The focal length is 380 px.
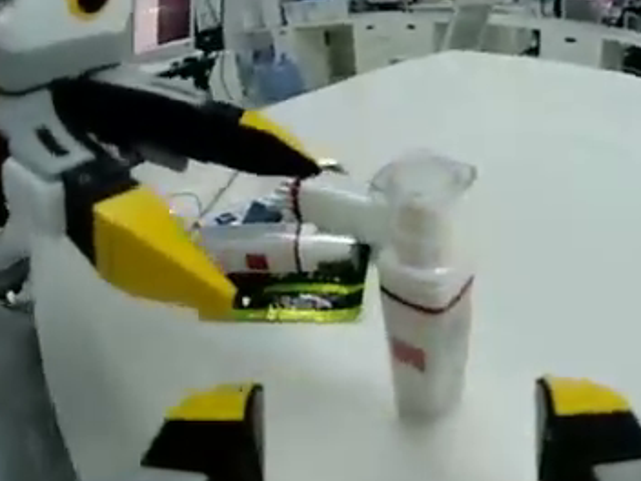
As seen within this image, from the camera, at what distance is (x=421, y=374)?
14.3cm

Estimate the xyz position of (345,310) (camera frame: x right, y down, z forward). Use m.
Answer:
(0.015, 0.044, 0.236)

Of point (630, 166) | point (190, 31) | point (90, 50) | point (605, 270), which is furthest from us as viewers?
point (190, 31)

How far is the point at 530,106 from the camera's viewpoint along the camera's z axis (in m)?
0.504

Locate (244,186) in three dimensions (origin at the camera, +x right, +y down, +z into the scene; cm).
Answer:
(-8.5, -5.8, 41.8)

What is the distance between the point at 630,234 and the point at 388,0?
204.34 inches

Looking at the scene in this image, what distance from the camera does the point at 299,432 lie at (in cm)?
17.5

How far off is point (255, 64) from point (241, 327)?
3.882 metres

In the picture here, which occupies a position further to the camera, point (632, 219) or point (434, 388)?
point (632, 219)

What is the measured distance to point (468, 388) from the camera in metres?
0.174

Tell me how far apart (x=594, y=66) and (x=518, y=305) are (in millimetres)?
2178

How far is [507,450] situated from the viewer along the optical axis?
0.141m

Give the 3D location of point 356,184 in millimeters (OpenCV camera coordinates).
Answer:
(27, -43, 295)

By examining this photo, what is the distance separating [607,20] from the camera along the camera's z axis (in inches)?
99.24

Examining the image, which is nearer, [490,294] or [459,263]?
[459,263]

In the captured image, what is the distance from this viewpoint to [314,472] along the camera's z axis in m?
0.156

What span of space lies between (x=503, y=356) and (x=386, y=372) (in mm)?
64

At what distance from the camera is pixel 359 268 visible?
0.264 meters

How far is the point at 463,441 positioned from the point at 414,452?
23 mm

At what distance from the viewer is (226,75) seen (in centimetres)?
194.4

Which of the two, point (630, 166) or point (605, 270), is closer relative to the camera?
point (605, 270)

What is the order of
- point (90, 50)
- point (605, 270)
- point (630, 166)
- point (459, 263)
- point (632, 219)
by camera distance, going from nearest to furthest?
point (459, 263)
point (90, 50)
point (605, 270)
point (632, 219)
point (630, 166)

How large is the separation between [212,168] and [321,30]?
3524mm
